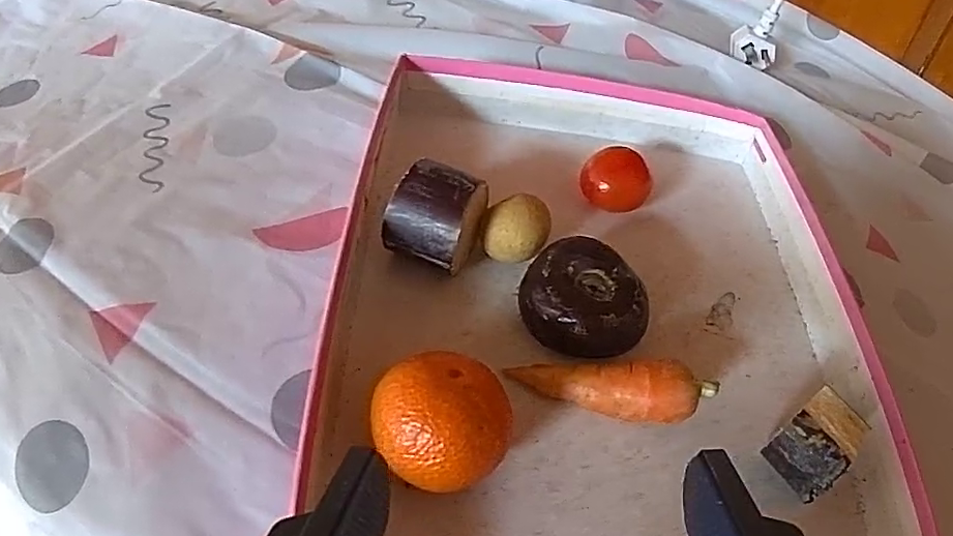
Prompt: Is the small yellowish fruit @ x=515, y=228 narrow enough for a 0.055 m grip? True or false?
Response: true

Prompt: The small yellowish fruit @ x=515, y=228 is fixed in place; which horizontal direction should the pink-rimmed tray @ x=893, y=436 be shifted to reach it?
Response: left

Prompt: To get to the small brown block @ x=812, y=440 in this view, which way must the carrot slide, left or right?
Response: right

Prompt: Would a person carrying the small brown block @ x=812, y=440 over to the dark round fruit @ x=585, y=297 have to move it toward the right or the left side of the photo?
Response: left

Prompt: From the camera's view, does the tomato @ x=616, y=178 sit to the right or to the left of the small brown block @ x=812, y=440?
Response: left

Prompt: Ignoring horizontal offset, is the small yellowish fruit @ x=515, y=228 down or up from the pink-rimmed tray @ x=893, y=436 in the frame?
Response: up

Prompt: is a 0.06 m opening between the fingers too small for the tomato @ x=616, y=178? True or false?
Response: false

